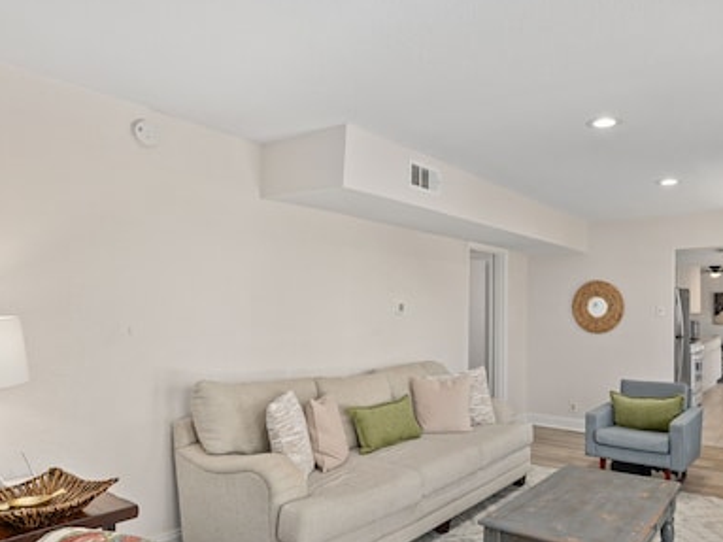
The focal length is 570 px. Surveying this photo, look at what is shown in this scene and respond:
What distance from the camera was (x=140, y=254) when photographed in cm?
317

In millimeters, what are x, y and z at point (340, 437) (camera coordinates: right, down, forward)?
(-107, 972, 3299)

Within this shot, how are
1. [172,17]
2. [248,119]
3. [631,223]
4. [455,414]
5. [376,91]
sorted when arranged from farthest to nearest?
[631,223] > [455,414] > [248,119] > [376,91] > [172,17]

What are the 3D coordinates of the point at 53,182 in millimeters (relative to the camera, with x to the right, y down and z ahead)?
(-1380, -392, 2902)

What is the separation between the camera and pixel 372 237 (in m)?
4.48

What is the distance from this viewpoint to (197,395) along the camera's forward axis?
308 centimetres

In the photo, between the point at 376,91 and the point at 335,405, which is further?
the point at 335,405

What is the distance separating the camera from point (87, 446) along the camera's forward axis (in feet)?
9.55

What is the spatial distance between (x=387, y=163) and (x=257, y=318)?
1.25m

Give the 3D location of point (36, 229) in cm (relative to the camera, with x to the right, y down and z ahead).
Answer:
(-143, -17, 284)

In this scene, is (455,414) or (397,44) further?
(455,414)

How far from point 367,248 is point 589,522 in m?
2.63

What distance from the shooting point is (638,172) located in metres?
3.97

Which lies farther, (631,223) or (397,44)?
(631,223)

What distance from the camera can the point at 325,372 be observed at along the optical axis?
4.06m

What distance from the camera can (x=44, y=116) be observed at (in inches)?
114

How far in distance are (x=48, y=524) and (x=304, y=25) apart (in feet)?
6.53

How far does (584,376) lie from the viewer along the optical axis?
6.06 metres

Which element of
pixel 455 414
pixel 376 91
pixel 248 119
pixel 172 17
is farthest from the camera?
pixel 455 414

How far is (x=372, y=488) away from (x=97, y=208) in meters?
1.91

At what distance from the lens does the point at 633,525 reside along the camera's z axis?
2263 millimetres

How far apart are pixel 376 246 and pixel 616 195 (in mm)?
2136

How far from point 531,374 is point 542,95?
175 inches
